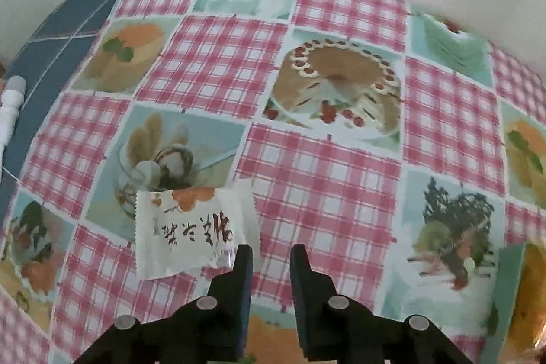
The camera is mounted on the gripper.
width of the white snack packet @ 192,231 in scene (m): 0.060
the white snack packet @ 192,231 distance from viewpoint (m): 0.181
